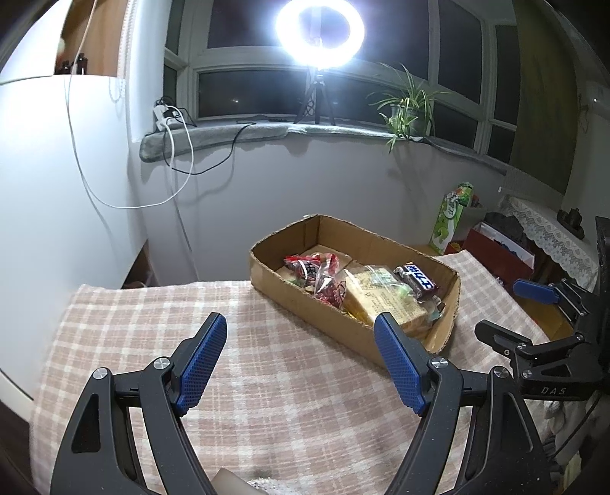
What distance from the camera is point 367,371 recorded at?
22.6 cm

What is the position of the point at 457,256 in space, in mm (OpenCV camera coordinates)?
(334, 7, 424)

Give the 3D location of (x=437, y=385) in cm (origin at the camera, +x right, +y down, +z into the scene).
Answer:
(4.6, 4.4, 6.0)

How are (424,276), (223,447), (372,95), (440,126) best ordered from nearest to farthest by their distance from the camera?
(223,447) < (424,276) < (372,95) < (440,126)

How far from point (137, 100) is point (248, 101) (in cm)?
80.8

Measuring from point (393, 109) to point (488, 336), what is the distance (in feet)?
2.598

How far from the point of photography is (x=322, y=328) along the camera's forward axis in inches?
10.21

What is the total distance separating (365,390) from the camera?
0.676 feet

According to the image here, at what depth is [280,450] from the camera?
0.496 feet

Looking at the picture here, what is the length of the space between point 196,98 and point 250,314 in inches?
50.69

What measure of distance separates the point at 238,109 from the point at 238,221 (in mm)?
867

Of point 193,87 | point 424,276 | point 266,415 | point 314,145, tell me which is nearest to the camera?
point 266,415

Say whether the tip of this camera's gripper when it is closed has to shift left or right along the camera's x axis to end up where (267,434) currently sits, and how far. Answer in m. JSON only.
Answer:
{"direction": "left", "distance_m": 0.030}

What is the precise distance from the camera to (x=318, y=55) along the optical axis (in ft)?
1.653

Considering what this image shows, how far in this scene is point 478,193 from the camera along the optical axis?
32.82 inches

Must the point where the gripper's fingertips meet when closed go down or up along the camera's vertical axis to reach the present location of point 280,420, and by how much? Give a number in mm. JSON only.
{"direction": "down", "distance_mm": 120}

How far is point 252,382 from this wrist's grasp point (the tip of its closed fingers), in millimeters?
134

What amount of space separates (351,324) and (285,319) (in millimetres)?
96

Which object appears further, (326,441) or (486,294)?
(486,294)

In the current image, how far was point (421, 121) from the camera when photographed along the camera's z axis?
1.906 ft

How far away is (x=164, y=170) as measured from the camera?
54.6 centimetres

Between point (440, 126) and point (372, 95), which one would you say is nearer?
point (372, 95)

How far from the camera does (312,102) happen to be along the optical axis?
0.625 meters

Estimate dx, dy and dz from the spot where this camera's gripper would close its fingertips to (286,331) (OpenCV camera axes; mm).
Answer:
(-17, 58, 138)

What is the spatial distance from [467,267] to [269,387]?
1.414ft

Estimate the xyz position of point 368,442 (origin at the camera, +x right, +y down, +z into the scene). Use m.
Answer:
(0.061, 0.173, 0.157)

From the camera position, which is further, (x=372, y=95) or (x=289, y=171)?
(x=372, y=95)
